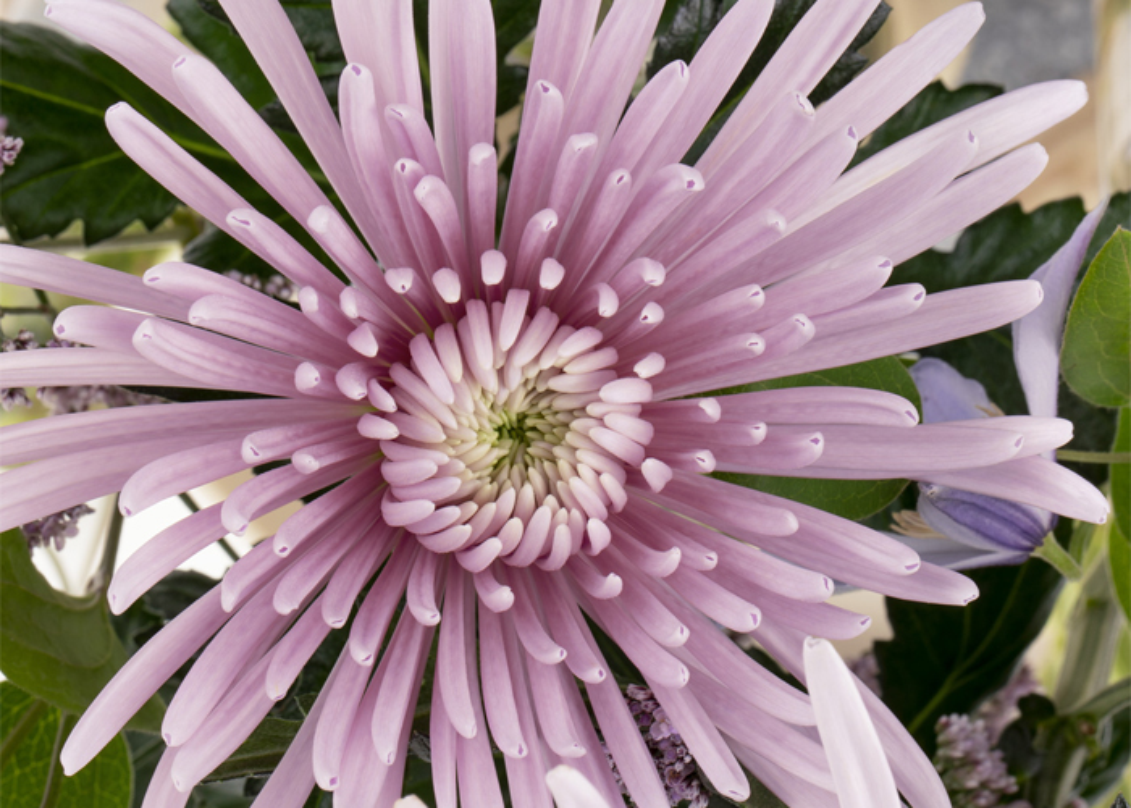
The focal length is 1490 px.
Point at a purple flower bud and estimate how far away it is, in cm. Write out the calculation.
Position in the image: (984, 519)
Opposite edges: (920, 503), (1046, 535)
Size in the image = sqrt((1046 - 920)^2 + (535 - 503)^2) = 130 px
True size ≈ 1.5 cm
Depth = focal length * true size / size in the image = 1490 * 1.5 / 130 = 17.2 cm
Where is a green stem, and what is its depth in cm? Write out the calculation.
Position in the image: (1089, 640)
Opposite edges: (1073, 710), (1105, 537)
Size in the image = sqrt((1105 - 1073)^2 + (710 - 537)^2) = 176 px
True size ≈ 2.6 cm
Depth = focal length * true size / size in the image = 1490 * 2.6 / 176 = 22.0 cm
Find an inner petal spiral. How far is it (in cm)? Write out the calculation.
Position in the image: (506, 435)
Opposite edges: (383, 496), (642, 380)
Size in the image = sqrt((642 - 383)^2 + (496 - 380)^2) = 284 px
True size ≈ 3.2 cm
Depth = focal length * true size / size in the image = 1490 * 3.2 / 284 = 16.8 cm
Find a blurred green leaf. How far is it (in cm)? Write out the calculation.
Position in the image: (836, 488)
Opposite edges: (805, 503), (878, 359)
Size in the image = sqrt((878 - 805)^2 + (503 - 359)^2) = 161 px
True size ≈ 1.9 cm
Depth = focal length * true size / size in the image = 1490 * 1.9 / 161 = 17.6 cm
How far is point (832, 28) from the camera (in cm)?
16.2
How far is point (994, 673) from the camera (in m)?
0.226
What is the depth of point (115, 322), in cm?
15.1
